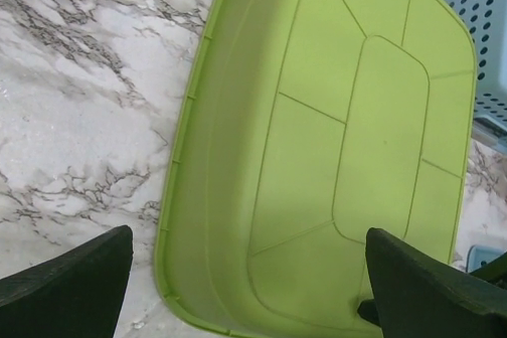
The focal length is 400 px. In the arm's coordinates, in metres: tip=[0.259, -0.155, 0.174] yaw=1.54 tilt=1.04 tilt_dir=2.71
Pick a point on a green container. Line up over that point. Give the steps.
Green container: at (324, 131)
Going straight down, the gripper lands at: (133, 221)
Error right in the picture: about 0.110 m
Error up in the picture: about 0.064 m
Picture right, in the arm's axes = (cos(yaw), sin(yaw)) = (cos(1.54), sin(1.54)) = (0.031, 1.000)
Picture up, in the arm's axes = (-sin(yaw), cos(yaw)) = (-1.000, 0.031)
Move = error right * picture right + error up * picture up = 0.110 * (0.031, 1.000) + 0.064 * (-1.000, 0.031) = (-0.061, 0.112) m
Goal = tip + move = (0.259, -0.155) + (-0.061, 0.112) = (0.198, -0.043) m
Distance to move = sqrt((-0.061)^2 + 0.112^2) = 0.128 m
Already lined up (within 0.02 m)? 0.128 >= 0.02, so no
